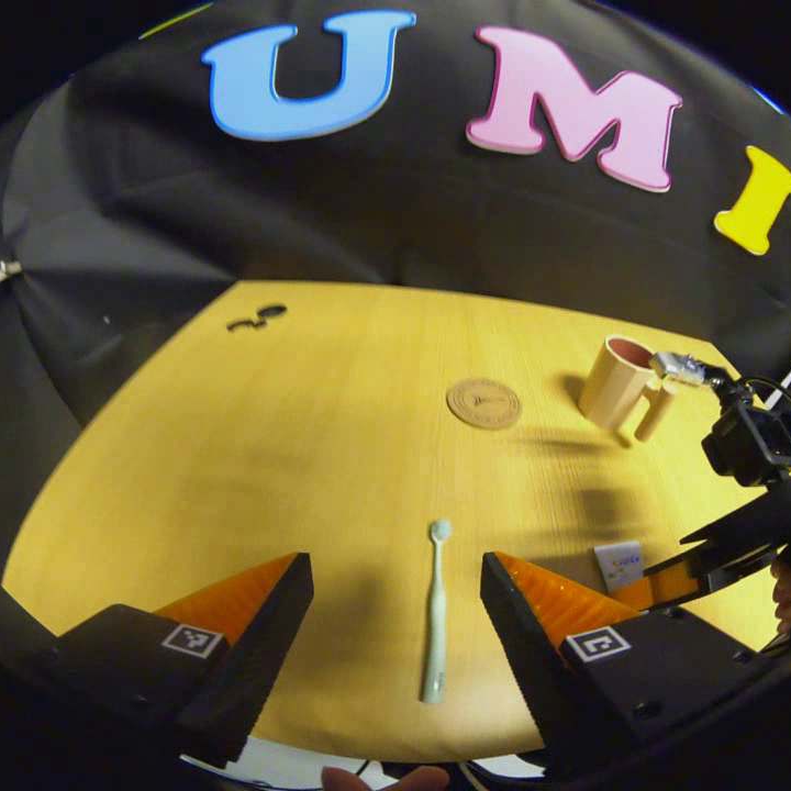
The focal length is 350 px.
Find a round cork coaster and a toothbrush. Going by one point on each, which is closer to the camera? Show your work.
Round cork coaster: at (482, 402), depth ~ 40.8 cm
Toothbrush: at (438, 534), depth ~ 26.8 cm
Compare the depths: 26.8 < 40.8
Closer to the camera: toothbrush
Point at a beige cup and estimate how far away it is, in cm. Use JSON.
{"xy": [624, 382], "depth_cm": 33.7}
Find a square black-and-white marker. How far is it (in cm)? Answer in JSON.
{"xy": [195, 641], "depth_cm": 6.0}
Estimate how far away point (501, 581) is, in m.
0.12
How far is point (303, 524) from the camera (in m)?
0.27
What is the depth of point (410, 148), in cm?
38.5
